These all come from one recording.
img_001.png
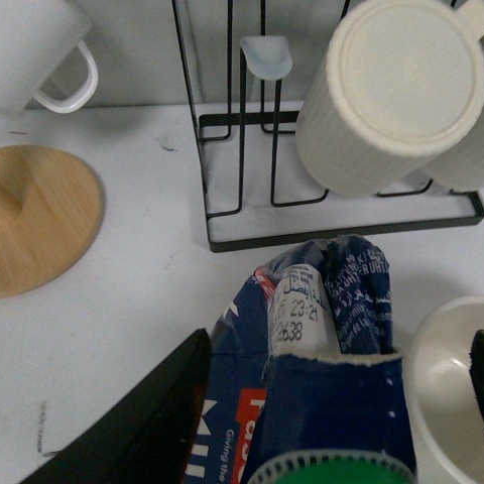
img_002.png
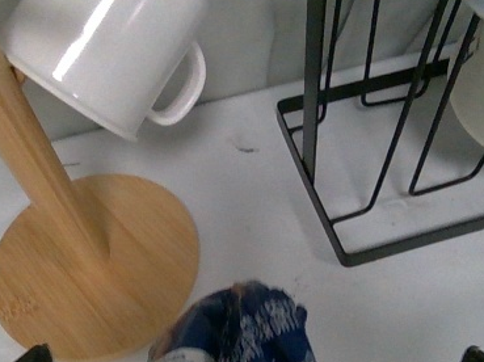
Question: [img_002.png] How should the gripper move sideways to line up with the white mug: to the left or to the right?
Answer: Left.

